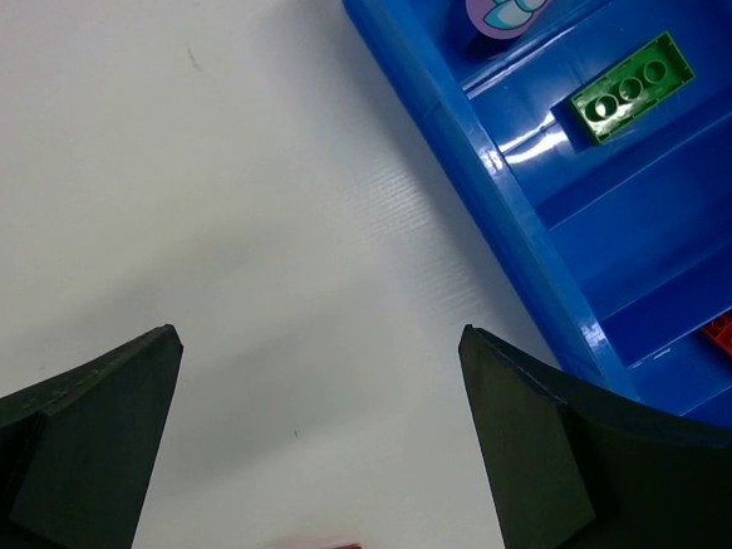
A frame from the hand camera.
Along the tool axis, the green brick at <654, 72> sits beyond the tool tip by 18.2 centimeters.
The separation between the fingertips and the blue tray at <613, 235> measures 22.9 centimeters.
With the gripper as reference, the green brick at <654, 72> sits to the right.
